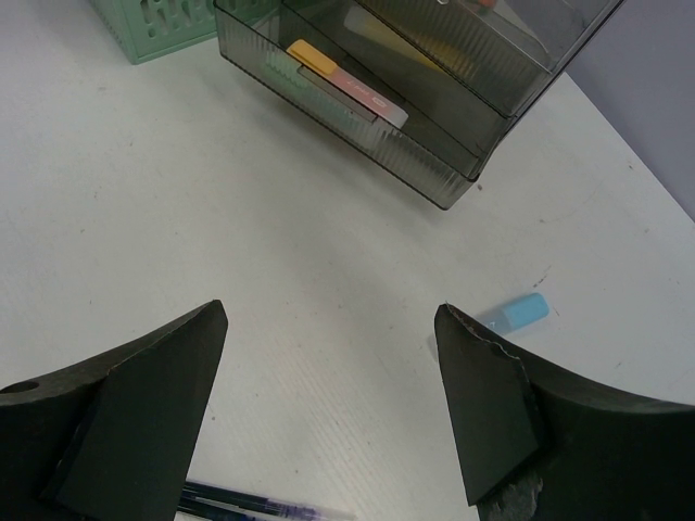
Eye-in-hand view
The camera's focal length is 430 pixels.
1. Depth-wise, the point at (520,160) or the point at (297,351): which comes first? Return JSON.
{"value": "point at (297,351)"}
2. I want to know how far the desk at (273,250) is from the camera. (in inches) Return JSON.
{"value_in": 14}
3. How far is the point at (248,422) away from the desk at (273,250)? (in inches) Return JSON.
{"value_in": 6}
